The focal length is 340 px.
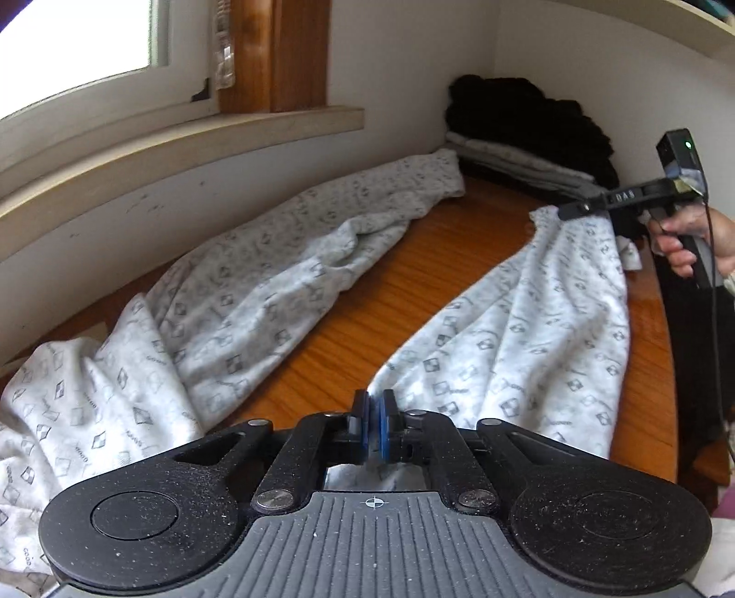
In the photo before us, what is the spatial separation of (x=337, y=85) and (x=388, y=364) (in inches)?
13.80

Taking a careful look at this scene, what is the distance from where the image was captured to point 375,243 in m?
0.280

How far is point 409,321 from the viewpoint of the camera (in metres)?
0.227

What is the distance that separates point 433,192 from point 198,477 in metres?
0.375

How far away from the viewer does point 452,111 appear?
0.571 metres

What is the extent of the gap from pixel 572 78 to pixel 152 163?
32.82 inches

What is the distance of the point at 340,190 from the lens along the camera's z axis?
1.146 feet

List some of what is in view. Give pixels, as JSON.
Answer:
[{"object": "window sill", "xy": [184, 138]}]

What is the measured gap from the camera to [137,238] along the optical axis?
0.235m

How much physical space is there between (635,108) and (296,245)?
808mm

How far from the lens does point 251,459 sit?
0.256ft

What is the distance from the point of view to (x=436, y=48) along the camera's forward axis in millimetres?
466

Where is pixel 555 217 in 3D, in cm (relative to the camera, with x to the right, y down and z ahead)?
(20.3, -10.4, 34.0)

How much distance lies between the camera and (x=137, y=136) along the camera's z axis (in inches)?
9.85

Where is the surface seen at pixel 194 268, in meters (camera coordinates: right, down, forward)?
(-0.133, -0.031, 0.231)

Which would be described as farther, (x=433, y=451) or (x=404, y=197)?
(x=404, y=197)

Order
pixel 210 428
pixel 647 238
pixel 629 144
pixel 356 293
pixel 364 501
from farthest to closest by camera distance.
pixel 629 144
pixel 647 238
pixel 356 293
pixel 210 428
pixel 364 501

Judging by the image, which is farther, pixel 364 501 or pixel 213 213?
pixel 213 213
